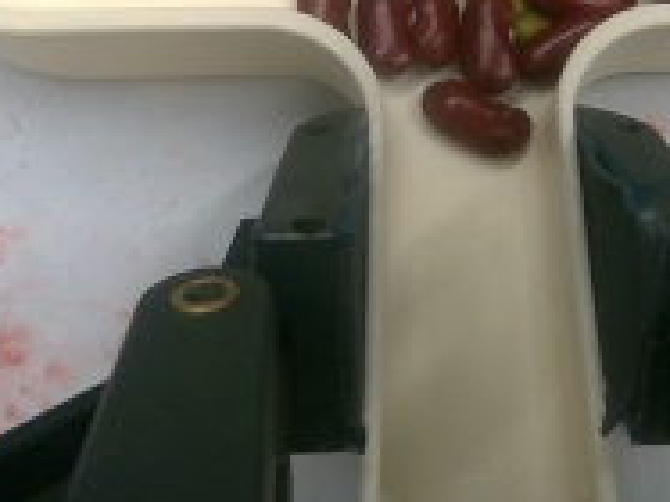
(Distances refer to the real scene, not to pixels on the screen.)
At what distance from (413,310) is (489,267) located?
0.011 m

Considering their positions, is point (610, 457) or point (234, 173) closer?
point (610, 457)

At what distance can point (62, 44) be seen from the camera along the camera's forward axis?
0.098 metres

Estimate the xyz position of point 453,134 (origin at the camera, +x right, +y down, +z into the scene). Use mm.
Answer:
(16, -15, 101)

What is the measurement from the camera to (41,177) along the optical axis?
0.118 meters

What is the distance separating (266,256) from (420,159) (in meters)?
0.042

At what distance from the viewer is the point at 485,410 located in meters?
0.094

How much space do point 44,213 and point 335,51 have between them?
52mm

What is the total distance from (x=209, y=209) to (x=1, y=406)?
3.8 centimetres

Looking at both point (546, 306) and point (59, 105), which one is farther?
point (59, 105)

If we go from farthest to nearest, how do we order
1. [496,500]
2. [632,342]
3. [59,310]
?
[59,310]
[496,500]
[632,342]

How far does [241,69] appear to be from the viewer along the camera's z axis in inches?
4.10

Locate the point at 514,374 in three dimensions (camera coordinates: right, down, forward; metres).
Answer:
(0.022, 0.015, 0.095)

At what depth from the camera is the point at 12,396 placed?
0.362ft

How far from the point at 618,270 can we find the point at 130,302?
0.068 metres

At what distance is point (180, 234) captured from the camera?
0.374 feet

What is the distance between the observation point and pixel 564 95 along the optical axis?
91mm

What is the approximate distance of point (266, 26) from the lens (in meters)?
0.091

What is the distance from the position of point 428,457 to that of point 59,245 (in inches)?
2.37

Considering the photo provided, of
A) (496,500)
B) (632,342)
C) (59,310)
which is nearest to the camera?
(632,342)

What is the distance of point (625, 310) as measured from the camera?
0.231ft

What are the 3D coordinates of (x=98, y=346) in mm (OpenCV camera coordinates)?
(-32, 13, 111)

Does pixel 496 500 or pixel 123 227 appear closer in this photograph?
pixel 496 500
